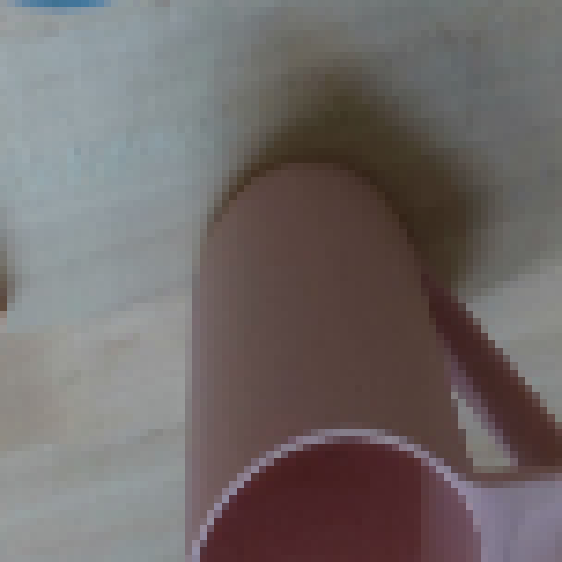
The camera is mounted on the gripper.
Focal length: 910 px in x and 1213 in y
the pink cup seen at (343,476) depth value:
283 millimetres.
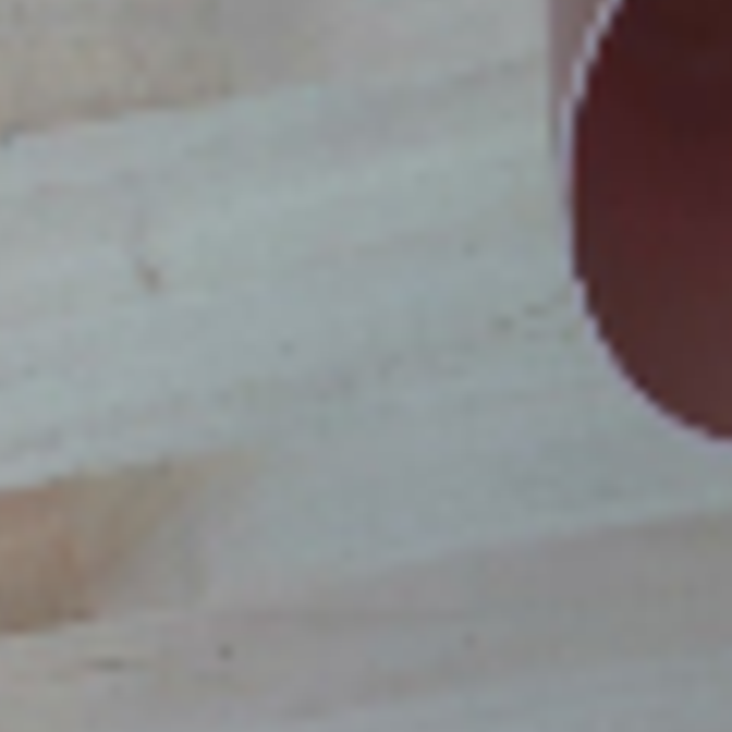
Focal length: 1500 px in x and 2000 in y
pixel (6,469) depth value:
379 millimetres.
